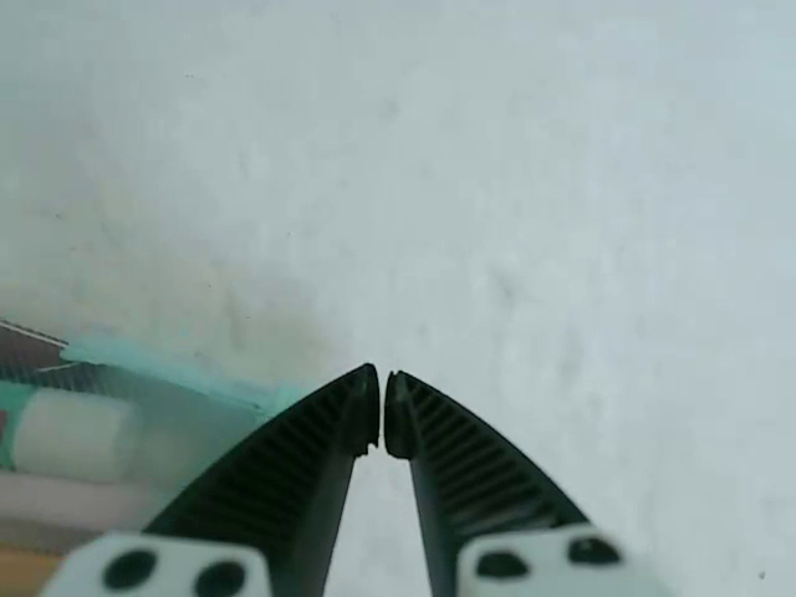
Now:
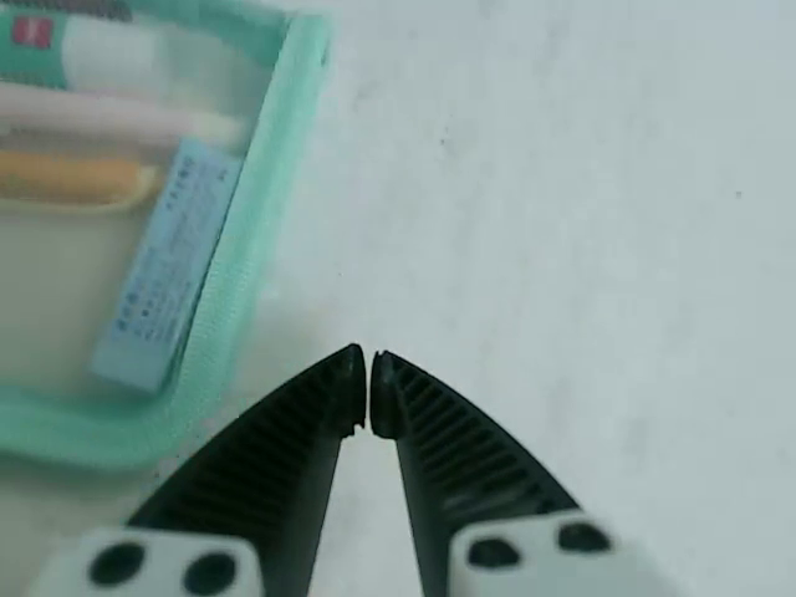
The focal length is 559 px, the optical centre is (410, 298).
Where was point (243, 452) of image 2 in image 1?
on the gripper
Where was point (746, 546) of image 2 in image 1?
out of view
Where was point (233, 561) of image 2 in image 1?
on the gripper
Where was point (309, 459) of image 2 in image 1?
on the gripper
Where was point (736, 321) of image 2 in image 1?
out of view
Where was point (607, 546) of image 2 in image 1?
on the gripper
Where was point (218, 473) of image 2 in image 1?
on the gripper
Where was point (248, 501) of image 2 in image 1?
on the gripper
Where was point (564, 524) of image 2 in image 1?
on the gripper
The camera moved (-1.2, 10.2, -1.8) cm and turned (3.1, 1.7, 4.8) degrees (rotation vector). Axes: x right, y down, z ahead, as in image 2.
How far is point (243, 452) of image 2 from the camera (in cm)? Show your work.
In image 1: it moves with the camera, so can't triangulate
Depth by eye ≈ 9.9 cm
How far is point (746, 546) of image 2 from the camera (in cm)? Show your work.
In image 1: out of view, so can't triangulate
Depth by eye ≈ 18.6 cm
